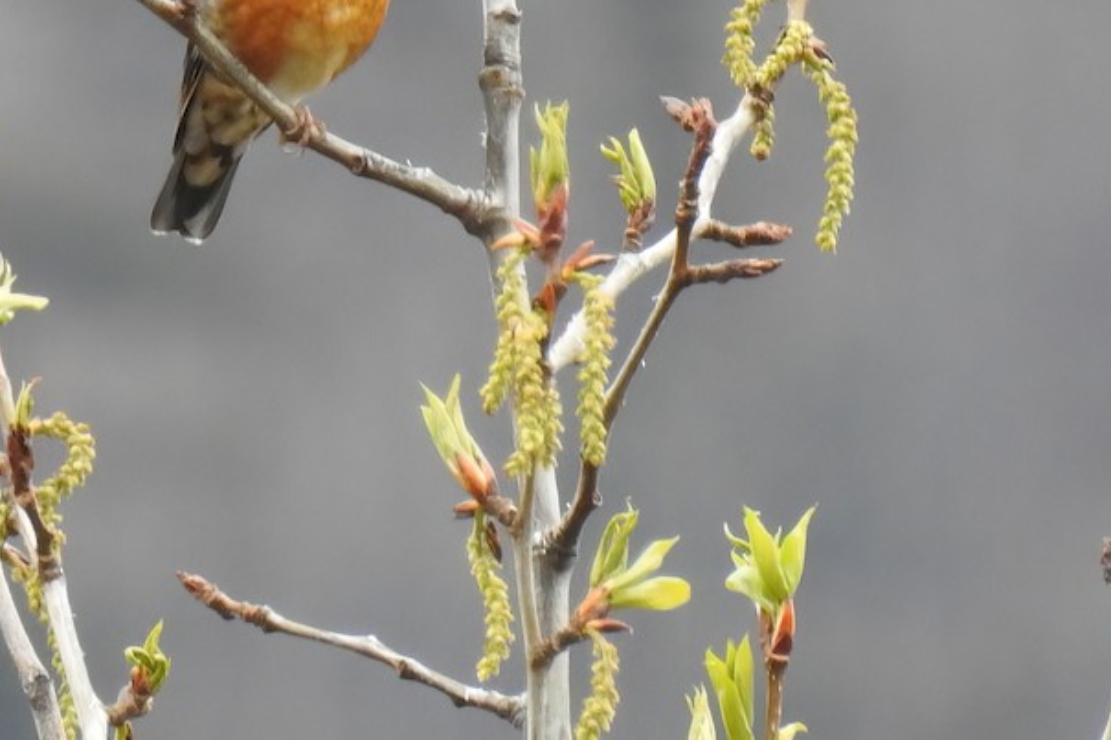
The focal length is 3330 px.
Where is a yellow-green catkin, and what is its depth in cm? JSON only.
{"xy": [522, 375], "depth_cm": 141.8}
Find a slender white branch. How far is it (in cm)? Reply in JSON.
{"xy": [669, 241], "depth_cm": 164.4}
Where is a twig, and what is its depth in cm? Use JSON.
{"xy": [355, 649], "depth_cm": 170.4}
